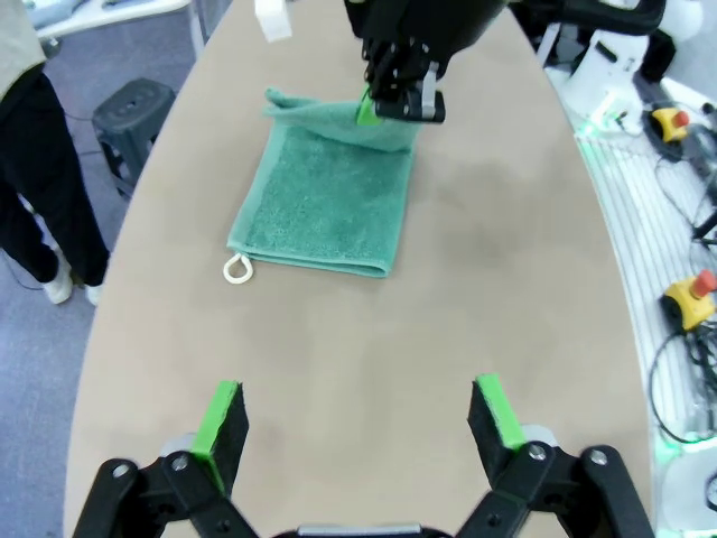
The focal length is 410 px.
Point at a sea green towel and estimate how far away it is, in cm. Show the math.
Position in the image: (325, 202)
Edges: (256, 172), (405, 198)
Apparent span = sqrt((405 - 256)**2 + (198 - 172)**2) = 151 px
Physical span ~ 17.5 cm
Distance from the camera = focal length * physical span / apparent span = 410 * 17.5 / 151 = 47.5 cm
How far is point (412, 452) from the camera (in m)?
0.329
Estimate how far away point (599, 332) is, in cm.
38.7
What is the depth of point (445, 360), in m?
0.369
